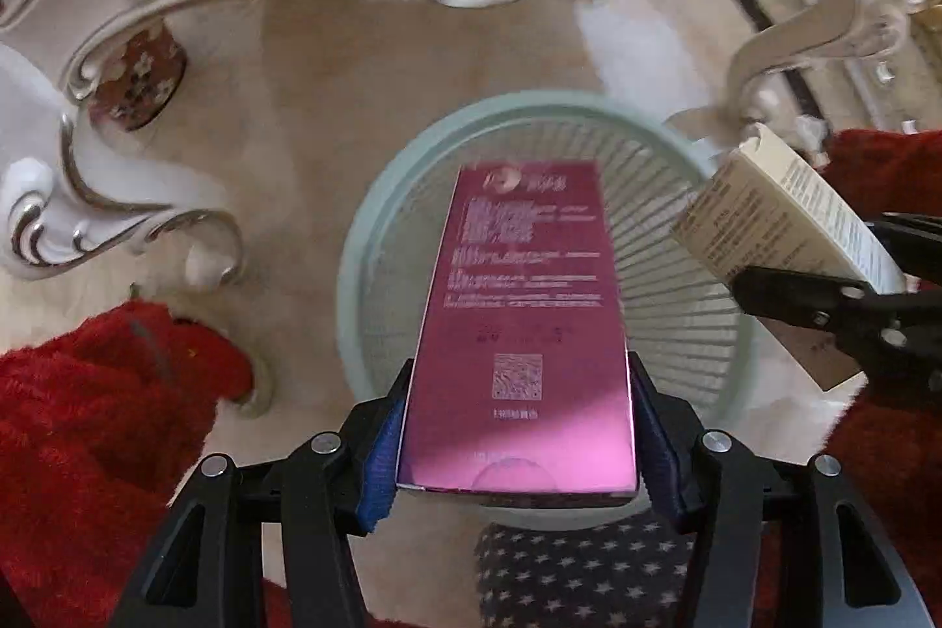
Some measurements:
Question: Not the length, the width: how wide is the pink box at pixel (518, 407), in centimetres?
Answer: around 5.3 cm

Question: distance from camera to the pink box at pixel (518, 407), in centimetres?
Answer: around 8.8 cm

